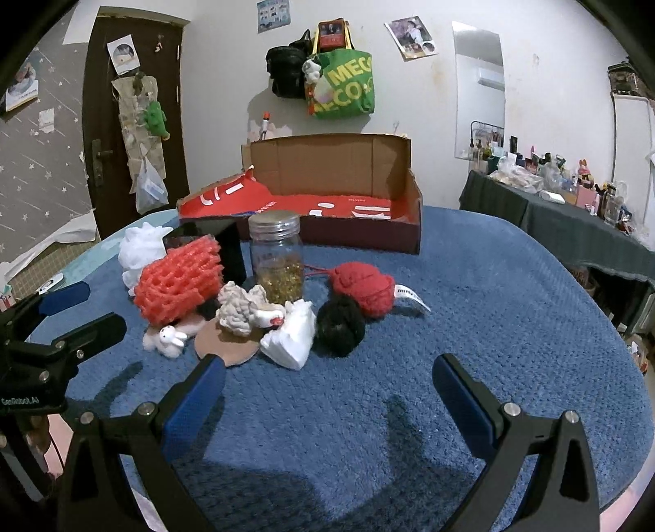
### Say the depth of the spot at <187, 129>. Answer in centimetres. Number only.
129.5

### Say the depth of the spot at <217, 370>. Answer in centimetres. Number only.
10.0

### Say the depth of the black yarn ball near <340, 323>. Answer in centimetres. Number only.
15.8

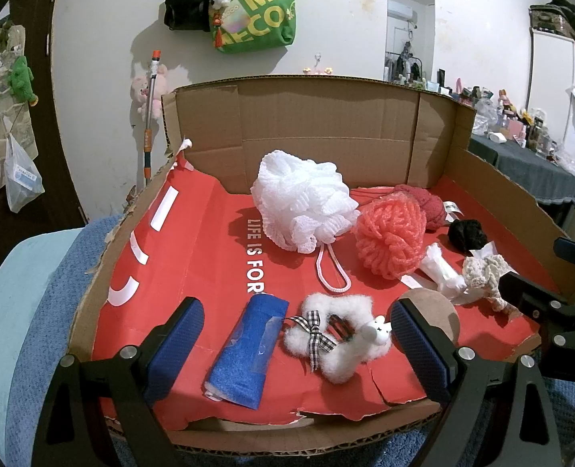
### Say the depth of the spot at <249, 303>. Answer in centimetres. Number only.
15.5

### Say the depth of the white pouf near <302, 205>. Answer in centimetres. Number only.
17.5

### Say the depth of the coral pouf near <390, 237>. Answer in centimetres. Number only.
15.9

